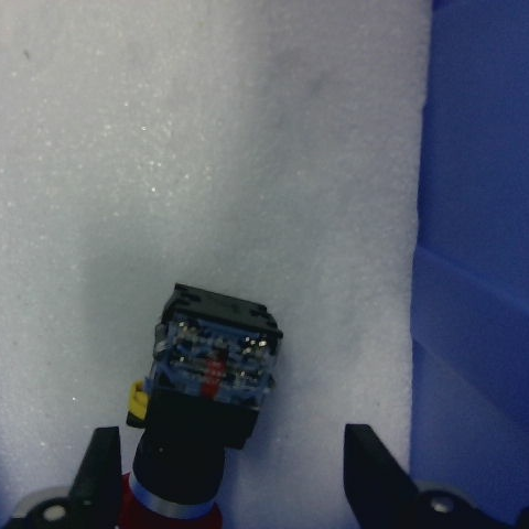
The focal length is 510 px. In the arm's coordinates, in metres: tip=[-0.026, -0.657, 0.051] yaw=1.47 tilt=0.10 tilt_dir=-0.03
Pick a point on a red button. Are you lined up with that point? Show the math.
Red button: at (209, 387)
Going straight down, the gripper lands at: (229, 449)
Offset right in the picture ≈ -0.005 m
Offset up in the picture ≈ 0.023 m
Picture right, in the arm's axes = (cos(yaw), sin(yaw)) = (cos(1.47), sin(1.47)) = (0.101, 0.995)
Picture up, in the arm's axes = (-sin(yaw), cos(yaw)) = (-0.995, 0.101)
Move = offset right × picture right + offset up × picture up = -0.005 × (0.101, 0.995) + 0.023 × (-0.995, 0.101) = (-0.023, -0.003) m
Goal = tip + move = (-0.026, -0.657) + (-0.023, -0.003) = (-0.049, -0.660) m
Length of the move = √((-0.023)² + (-0.003)²) = 0.023 m
Lined up (within 0.02 m)? 0.023 ≥ 0.02, so no
